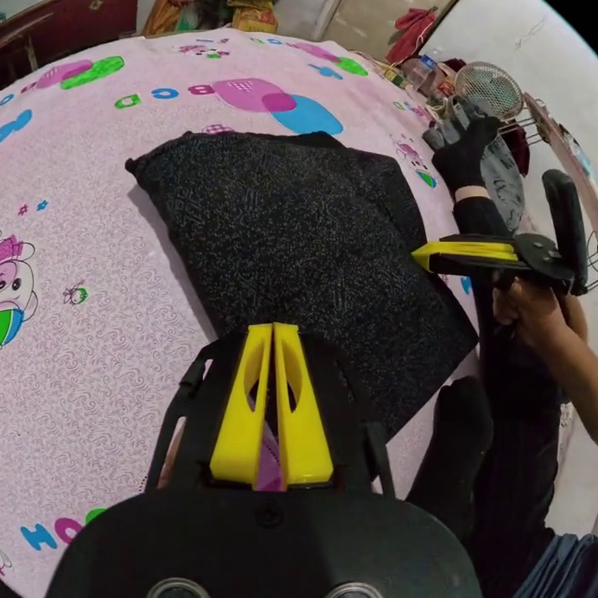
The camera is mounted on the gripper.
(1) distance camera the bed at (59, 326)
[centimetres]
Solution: I'd say 15.1cm.
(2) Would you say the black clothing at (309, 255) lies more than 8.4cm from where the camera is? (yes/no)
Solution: yes
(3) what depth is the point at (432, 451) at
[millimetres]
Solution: Approximately 261mm.
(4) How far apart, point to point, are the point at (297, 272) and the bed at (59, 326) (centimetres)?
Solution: Approximately 22.6cm.
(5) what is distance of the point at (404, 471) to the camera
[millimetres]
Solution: 247mm from the camera.
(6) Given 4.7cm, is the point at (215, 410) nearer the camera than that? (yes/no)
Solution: no
